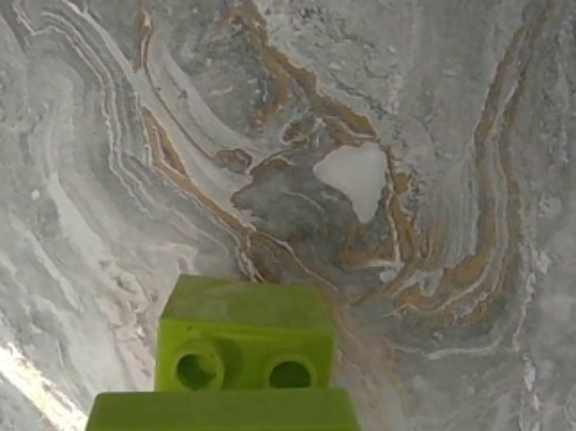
**Pixel x=113, y=197 is further than pixel x=313, y=344 by how much?**
about 7.8 cm

**Where along the depth axis is pixel x=374, y=109, counting from the camera?**
about 19.4 cm

**Looking at this photo, what's the depth of pixel x=165, y=163?**
about 19.3 cm

**the depth at pixel x=269, y=72?**
about 19.1 cm

**I want to know how far pixel x=372, y=419 is from pixel x=113, y=197.**
about 9.9 cm

